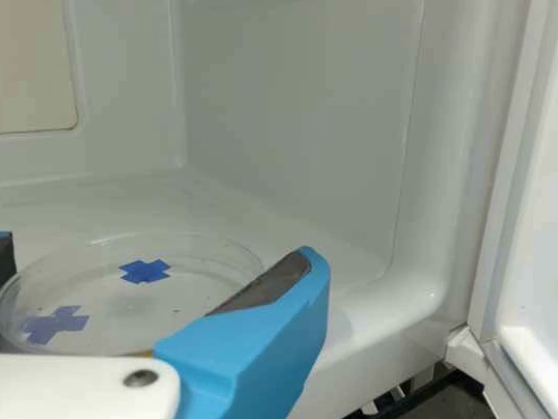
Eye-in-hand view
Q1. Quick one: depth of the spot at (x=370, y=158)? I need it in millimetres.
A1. 218 mm

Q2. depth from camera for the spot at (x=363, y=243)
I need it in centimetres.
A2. 23.2 cm

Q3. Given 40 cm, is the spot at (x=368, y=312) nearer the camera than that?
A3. yes

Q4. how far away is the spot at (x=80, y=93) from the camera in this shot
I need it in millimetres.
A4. 348 mm

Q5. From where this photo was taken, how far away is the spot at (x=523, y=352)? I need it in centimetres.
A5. 15.5 cm

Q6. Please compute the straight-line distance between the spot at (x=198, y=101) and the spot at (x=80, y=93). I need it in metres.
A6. 0.087 m

